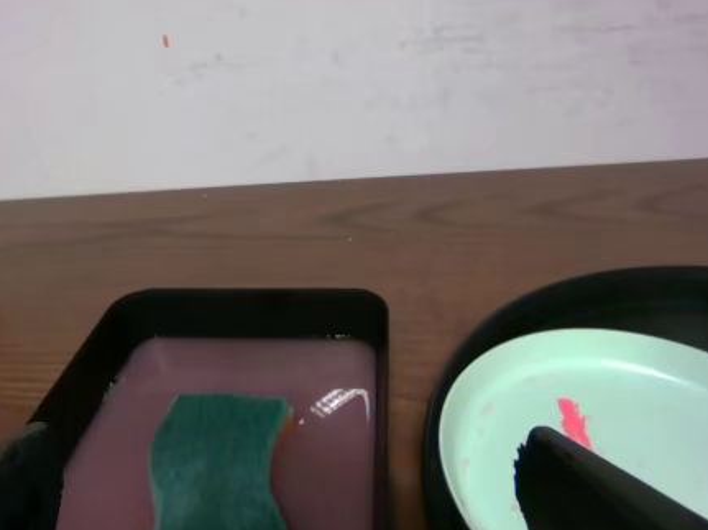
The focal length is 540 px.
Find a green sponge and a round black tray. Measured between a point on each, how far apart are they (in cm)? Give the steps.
Green sponge: pixel (222, 524), depth ≈ 23.3 cm
Round black tray: pixel (664, 302), depth ≈ 35.9 cm
Gap in the image plane ≈ 29.7 cm
Depth gap = 35.9 - 23.3 = 12.6 cm
Distance = √(gap in the image plane² + depth gap²) = √(29.7² + 12.6²) = 32.3 cm
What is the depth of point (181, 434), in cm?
27.9
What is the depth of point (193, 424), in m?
0.28
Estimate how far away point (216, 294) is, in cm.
36.8
